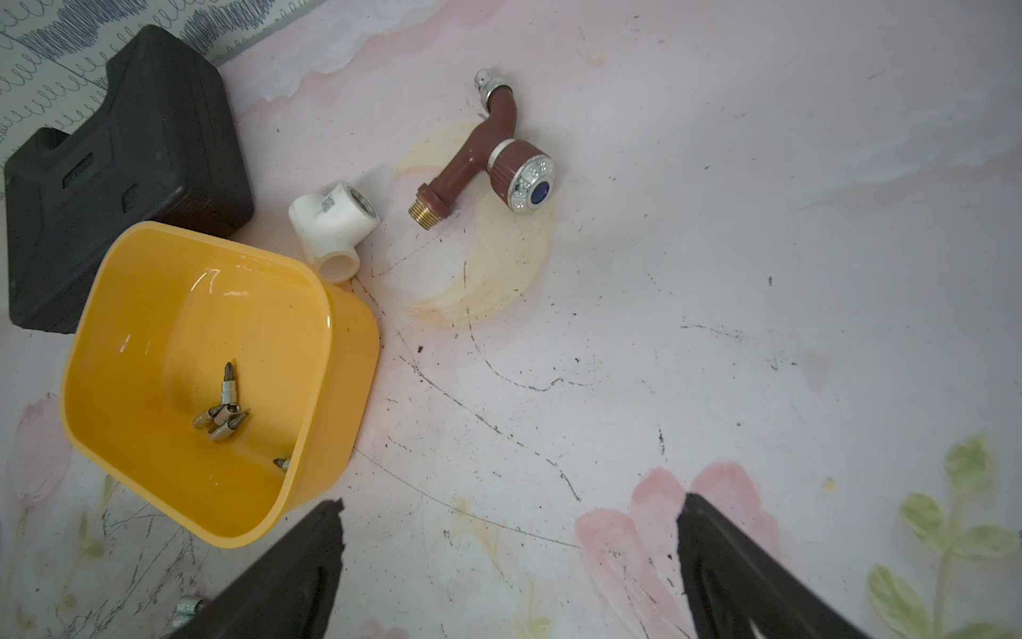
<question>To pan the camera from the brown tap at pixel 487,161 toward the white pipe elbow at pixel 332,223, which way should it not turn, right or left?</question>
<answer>right</answer>
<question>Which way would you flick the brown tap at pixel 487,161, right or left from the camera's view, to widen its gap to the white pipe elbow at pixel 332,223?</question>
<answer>right</answer>
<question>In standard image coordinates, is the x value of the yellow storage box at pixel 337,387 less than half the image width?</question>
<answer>yes</answer>
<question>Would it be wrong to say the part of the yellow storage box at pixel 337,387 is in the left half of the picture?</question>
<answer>no</answer>
